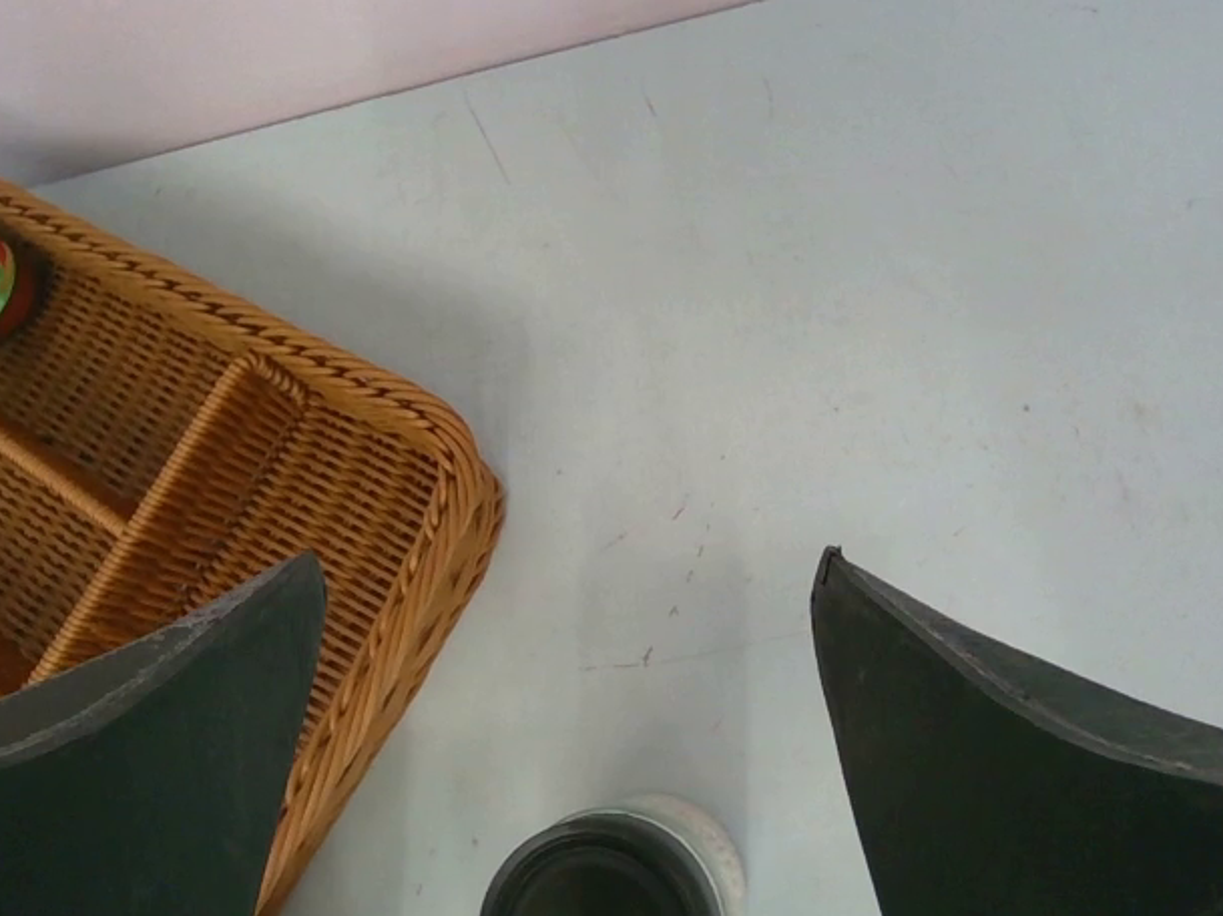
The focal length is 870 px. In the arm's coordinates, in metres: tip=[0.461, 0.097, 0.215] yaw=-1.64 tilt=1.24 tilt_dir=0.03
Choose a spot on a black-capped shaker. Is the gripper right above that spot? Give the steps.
Black-capped shaker: at (599, 894)
Where the gripper would land: (705, 691)
Gap right in the image ~ -0.017 m
Gap up in the image ~ -0.060 m
Image right, in the arm's axes = (cos(yaw), sin(yaw)) = (cos(-1.64), sin(-1.64)) = (-0.069, -0.998)
Image up, in the arm's axes = (-sin(yaw), cos(yaw)) = (0.998, -0.069)
Move = gap right * image right + gap up * image up = -0.017 * (-0.069, -0.998) + (-0.060) * (0.998, -0.069) = (-0.059, 0.021) m
Target = tip + move = (0.461, 0.097) + (-0.059, 0.021) = (0.402, 0.118) m
Distance to move = sqrt((-0.059)**2 + 0.021**2) = 0.063 m
Lined up (within 0.02 m)? 0.063 >= 0.02, so no
